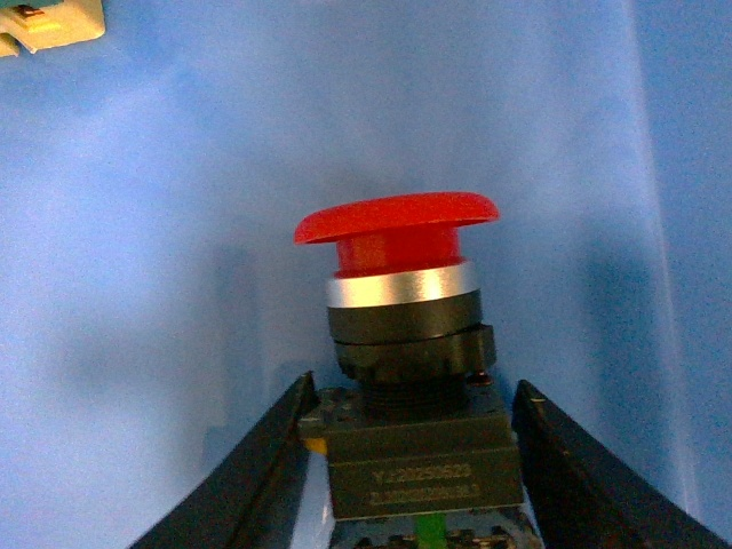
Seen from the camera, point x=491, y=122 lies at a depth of 11 cm.
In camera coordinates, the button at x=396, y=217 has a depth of 8 cm.
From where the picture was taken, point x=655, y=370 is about 11 cm away.
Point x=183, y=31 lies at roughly 12 cm from the camera.
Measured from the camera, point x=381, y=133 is 12 cm away.
